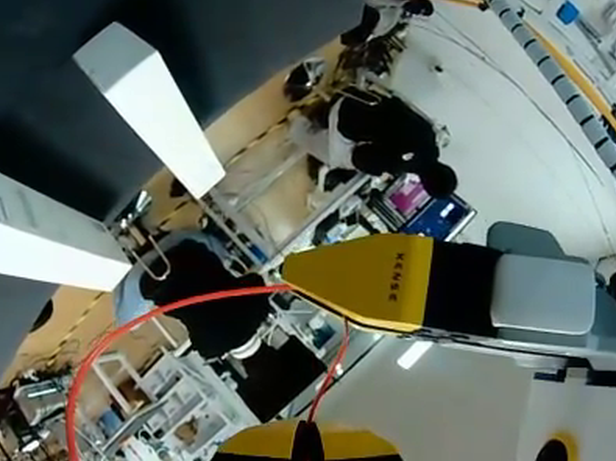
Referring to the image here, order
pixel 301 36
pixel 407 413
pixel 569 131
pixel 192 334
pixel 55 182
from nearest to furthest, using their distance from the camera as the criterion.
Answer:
pixel 55 182 < pixel 301 36 < pixel 192 334 < pixel 569 131 < pixel 407 413

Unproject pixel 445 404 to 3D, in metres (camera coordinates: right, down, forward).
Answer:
(1.394, 1.695, 2.747)

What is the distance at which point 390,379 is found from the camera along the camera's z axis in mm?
4337

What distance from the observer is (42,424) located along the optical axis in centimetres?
160.7

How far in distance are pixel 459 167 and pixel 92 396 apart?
512.7cm

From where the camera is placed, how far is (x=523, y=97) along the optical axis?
1.92 m

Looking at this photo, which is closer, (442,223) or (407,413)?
(442,223)

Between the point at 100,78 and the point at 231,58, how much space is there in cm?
26.8

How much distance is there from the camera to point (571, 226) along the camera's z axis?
229.5 cm

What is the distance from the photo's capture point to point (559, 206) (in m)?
2.31

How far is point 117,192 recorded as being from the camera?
1.576 ft

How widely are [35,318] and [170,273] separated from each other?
0.92m

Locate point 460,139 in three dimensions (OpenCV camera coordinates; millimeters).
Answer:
(1488, -943, 2920)

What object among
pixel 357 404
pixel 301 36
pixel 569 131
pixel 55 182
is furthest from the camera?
pixel 357 404

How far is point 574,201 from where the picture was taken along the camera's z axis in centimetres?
210.8

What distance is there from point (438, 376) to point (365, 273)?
3902 millimetres

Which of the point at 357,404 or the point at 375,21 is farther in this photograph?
the point at 357,404

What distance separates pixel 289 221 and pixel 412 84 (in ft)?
7.70

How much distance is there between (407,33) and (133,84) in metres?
2.77

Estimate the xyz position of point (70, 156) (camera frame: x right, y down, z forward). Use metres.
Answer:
(-0.315, -0.113, 0.351)

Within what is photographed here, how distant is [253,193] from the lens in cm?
256.4

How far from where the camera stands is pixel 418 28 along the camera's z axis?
2201 millimetres
